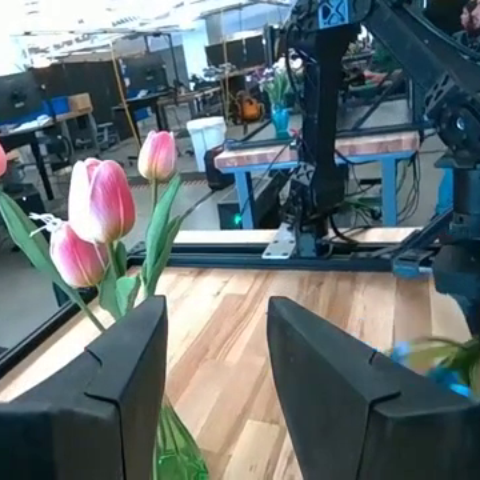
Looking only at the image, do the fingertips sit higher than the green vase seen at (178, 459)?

Yes

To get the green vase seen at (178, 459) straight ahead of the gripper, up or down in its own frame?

Down

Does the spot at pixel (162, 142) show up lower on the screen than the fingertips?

No

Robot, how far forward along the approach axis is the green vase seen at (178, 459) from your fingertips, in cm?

19.0 cm

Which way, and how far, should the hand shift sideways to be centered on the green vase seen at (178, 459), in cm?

Left by 1.5 cm

